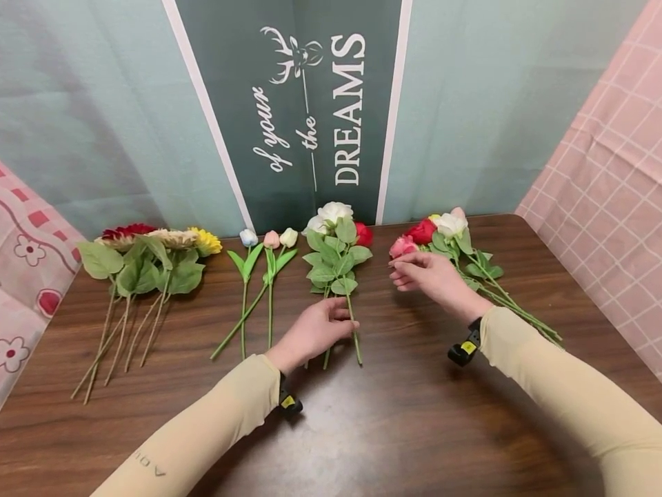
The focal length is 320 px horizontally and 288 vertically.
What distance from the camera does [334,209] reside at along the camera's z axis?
0.644 metres

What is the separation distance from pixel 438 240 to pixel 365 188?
0.195 meters

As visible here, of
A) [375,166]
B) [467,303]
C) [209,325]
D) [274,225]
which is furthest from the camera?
[274,225]

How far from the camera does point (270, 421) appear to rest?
0.448 metres

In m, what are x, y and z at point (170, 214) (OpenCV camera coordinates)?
(-0.330, -0.079, 0.661)

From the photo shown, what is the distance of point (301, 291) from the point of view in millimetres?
623

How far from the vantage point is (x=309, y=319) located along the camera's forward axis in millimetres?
454

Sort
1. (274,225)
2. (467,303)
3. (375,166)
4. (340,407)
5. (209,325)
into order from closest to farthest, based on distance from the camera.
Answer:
(467,303) → (340,407) → (209,325) → (375,166) → (274,225)

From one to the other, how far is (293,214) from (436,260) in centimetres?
33.4

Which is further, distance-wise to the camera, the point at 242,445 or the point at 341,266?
the point at 341,266

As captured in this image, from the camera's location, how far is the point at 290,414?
16.96 inches

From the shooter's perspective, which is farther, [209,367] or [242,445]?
[209,367]

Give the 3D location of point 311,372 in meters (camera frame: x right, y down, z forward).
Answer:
(-0.031, 0.221, 0.511)

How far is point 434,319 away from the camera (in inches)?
22.36

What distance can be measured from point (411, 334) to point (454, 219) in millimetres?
292

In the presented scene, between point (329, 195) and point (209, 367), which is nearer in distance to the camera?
point (209, 367)

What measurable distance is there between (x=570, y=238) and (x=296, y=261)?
1.854ft

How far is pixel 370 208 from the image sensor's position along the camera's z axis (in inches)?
28.57

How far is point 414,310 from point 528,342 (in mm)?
213

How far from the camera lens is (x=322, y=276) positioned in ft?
1.931

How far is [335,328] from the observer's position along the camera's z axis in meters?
0.456

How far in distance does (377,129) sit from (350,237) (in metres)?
0.225

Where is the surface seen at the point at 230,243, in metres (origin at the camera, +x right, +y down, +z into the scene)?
(-0.221, -0.012, 0.707)
